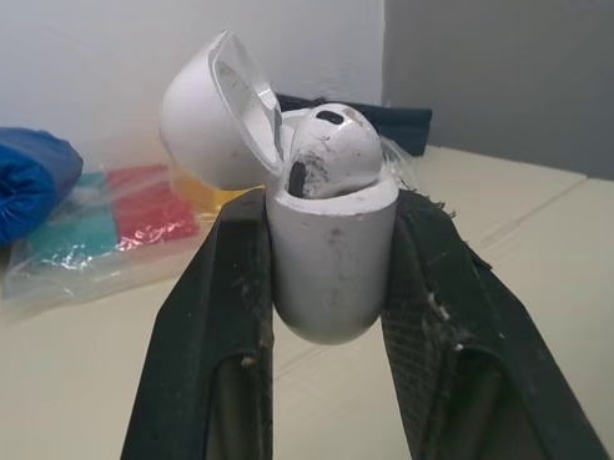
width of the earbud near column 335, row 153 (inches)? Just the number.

0.5

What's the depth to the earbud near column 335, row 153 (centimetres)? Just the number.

7.3

